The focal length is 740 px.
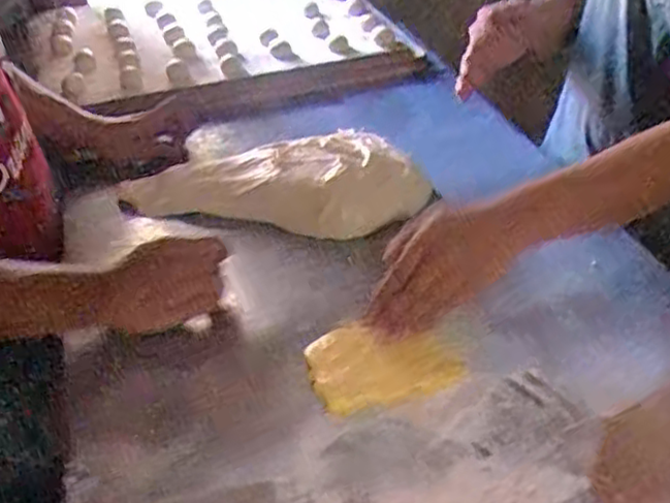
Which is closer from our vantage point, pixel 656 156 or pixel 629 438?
pixel 629 438

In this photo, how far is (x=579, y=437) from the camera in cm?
64.1

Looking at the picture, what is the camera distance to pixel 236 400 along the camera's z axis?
27.54 inches

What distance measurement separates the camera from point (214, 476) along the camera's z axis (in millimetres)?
622

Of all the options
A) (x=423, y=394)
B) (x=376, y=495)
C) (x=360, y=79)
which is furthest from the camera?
(x=360, y=79)

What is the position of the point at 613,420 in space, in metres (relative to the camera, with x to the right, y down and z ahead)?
(0.247, 0.150, 0.661)

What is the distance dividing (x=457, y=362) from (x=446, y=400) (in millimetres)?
47

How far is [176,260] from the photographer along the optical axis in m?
0.78

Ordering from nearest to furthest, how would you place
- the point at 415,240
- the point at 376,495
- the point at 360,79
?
the point at 376,495
the point at 415,240
the point at 360,79

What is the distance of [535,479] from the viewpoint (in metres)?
0.61

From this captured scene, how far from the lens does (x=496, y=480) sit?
60.4cm

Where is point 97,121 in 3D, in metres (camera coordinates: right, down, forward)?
(-0.348, -0.191, 1.078)

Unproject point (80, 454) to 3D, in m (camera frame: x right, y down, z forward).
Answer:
(-0.219, 0.174, 0.621)

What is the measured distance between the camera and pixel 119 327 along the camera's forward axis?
747 millimetres

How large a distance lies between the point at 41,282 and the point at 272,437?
0.877ft

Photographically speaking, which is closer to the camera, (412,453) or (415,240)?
(412,453)

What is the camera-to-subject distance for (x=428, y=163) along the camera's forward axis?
50.27 inches

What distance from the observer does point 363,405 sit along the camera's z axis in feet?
2.19

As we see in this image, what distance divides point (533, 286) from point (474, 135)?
0.53 m

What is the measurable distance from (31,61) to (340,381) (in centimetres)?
96.0

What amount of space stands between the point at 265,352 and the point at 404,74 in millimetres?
642

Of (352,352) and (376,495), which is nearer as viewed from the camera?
(376,495)

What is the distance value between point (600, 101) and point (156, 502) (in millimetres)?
796
